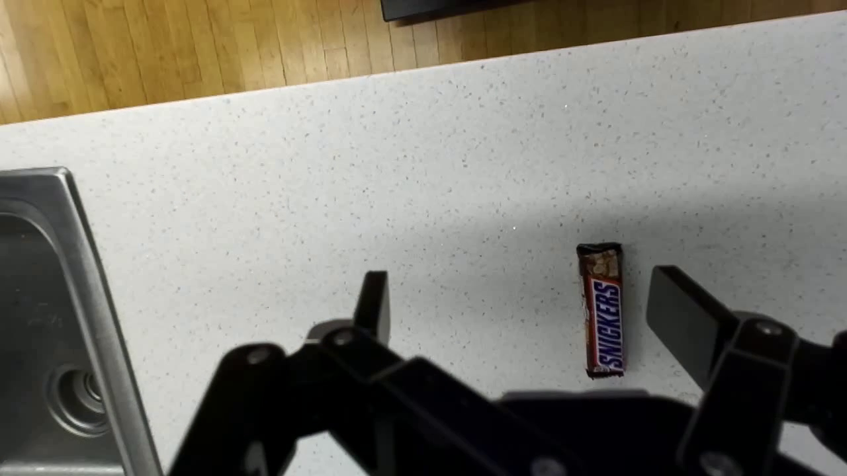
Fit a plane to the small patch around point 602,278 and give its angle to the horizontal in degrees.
7
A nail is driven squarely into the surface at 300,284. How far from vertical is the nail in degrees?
0
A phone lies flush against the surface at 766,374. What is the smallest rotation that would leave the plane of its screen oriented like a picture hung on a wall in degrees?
1
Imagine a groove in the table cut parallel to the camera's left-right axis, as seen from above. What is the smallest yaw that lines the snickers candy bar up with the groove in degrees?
83
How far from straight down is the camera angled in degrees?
18
